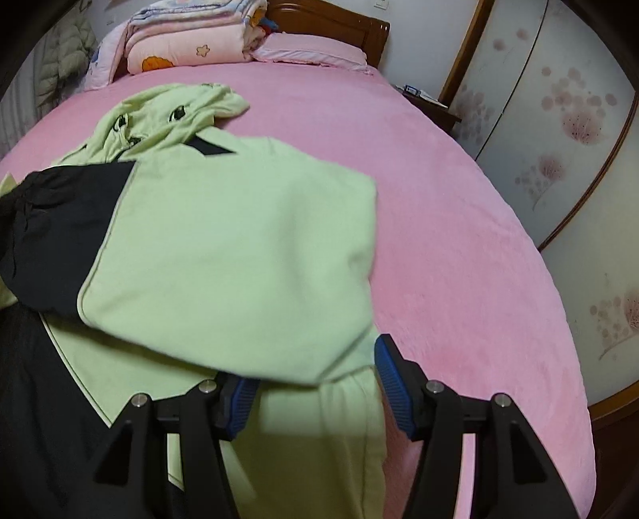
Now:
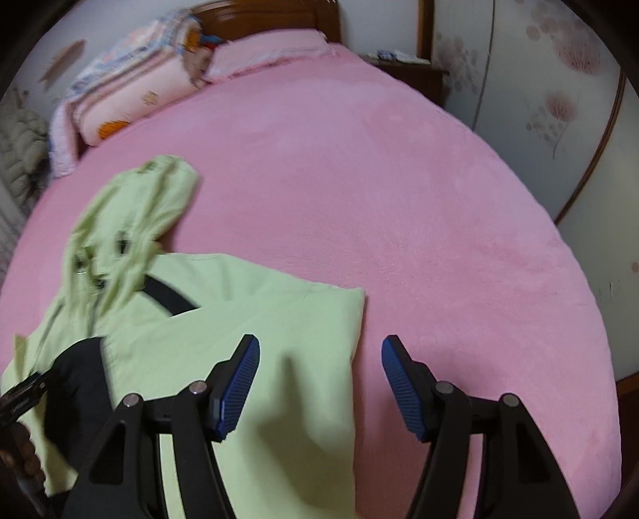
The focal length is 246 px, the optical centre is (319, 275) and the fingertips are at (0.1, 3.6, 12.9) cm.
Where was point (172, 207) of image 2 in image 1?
[228, 107]
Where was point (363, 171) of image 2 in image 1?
[380, 138]
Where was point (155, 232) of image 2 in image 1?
[214, 113]
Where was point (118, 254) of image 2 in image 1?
[168, 121]
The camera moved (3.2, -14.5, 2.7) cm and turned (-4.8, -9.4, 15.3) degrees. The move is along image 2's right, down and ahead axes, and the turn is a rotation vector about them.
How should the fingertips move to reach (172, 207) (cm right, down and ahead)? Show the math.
Match in image 1: (228, 107)
Lens distortion: too large to triangulate
Estimated depth ~ 25.4 cm
Right of the camera ~ -18.1 cm
Down from the camera ~ -8.3 cm
From the fingertips = (right, down, depth) - fingertips = (-18.1, -8.3, 25.4) - (0.1, 3.6, 12.9) = (-18.2, -11.9, 12.5) cm
Between the fingers? no
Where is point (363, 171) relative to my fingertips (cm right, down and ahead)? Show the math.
Match in image 1: (380, 138)
Lens distortion: too large to triangulate
Estimated depth ~ 27.7 cm
Right of the camera ~ 5.3 cm
Down from the camera ~ -12.7 cm
From the fingertips = (right, down, depth) - fingertips = (5.3, -12.7, 27.7) - (0.1, 3.6, 12.9) = (5.2, -16.3, 14.8) cm
Between the fingers? no
